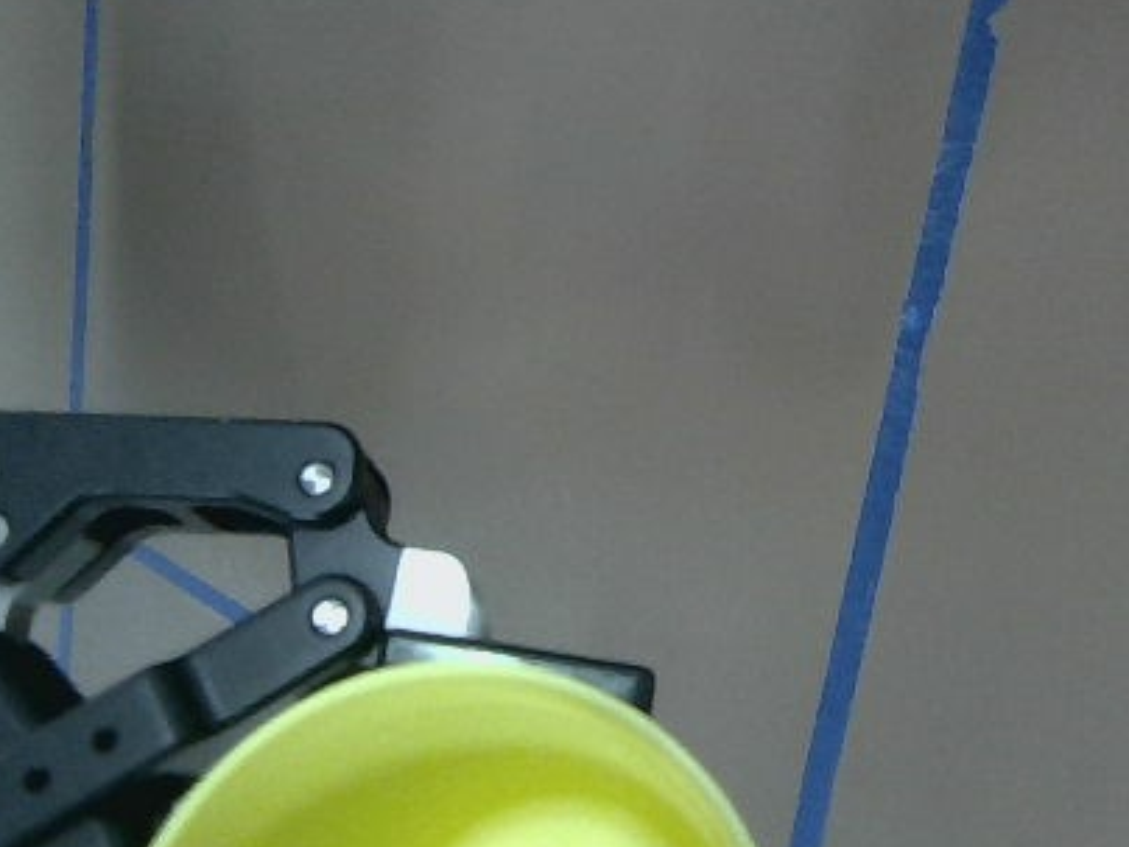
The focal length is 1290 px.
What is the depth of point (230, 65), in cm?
50.7
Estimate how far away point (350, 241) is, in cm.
47.9
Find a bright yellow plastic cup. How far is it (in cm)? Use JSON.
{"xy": [426, 803], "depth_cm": 17.3}
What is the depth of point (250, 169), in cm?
50.7
